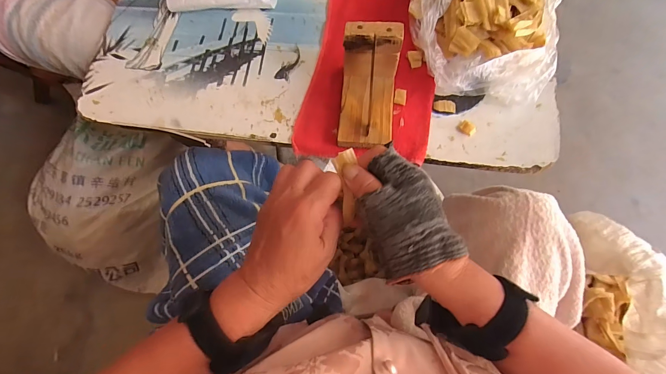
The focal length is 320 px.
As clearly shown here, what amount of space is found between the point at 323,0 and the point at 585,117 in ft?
2.72

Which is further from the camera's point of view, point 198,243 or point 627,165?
point 627,165

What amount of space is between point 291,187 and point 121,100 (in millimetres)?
298

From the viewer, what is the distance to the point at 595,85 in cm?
89.3

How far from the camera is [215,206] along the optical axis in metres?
0.40

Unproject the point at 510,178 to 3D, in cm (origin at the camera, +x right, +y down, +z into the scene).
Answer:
(45.9, -2.3, 82.5)

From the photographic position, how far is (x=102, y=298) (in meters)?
0.81

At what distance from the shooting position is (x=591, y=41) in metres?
0.92

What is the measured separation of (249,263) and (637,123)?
108.9 cm

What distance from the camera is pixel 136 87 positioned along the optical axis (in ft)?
1.37

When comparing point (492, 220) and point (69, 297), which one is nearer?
point (492, 220)

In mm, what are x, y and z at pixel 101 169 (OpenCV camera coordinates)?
(-482, -37, 665)

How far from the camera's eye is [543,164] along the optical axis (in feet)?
1.16

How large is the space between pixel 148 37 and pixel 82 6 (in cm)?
15.8

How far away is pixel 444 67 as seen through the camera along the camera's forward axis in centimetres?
36.1

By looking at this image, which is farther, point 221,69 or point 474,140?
point 221,69

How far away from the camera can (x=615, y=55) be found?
36.59 inches

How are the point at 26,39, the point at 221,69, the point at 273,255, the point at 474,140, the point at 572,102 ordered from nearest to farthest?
the point at 273,255, the point at 474,140, the point at 221,69, the point at 26,39, the point at 572,102

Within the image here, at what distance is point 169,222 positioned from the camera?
40.0 centimetres

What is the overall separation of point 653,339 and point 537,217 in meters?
0.29

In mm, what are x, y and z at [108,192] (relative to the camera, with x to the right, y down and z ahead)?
(-475, 12, 677)

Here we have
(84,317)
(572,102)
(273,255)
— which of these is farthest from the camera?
(572,102)

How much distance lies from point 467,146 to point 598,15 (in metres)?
0.97
